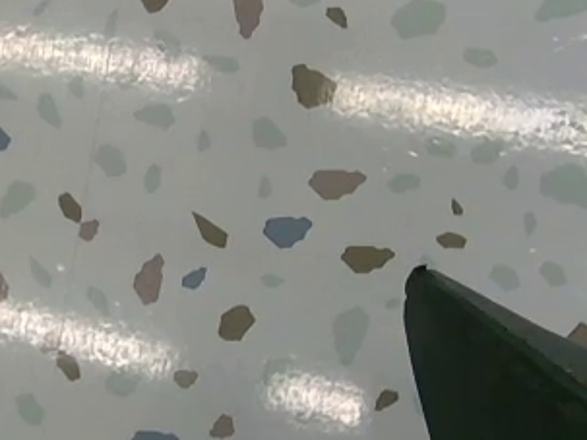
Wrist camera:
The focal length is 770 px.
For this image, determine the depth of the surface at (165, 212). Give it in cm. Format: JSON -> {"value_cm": 30.7}
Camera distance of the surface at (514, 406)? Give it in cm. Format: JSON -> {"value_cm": 10.5}
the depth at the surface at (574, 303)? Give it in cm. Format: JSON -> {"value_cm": 28.7}
